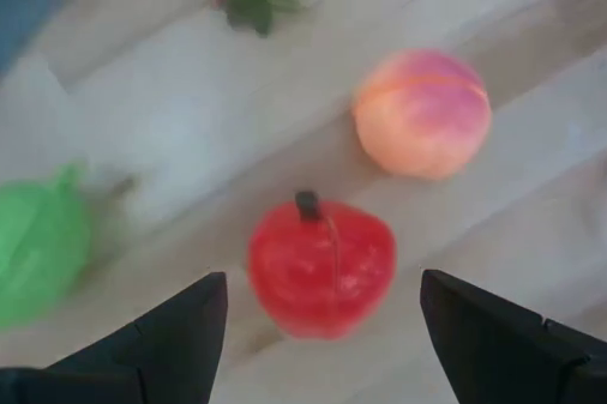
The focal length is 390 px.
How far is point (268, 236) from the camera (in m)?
0.144
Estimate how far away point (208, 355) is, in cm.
8.8
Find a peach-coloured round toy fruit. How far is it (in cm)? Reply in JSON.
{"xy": [424, 112], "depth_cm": 14.7}
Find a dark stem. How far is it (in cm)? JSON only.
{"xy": [308, 206], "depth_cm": 14.5}
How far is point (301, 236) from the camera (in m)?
0.140
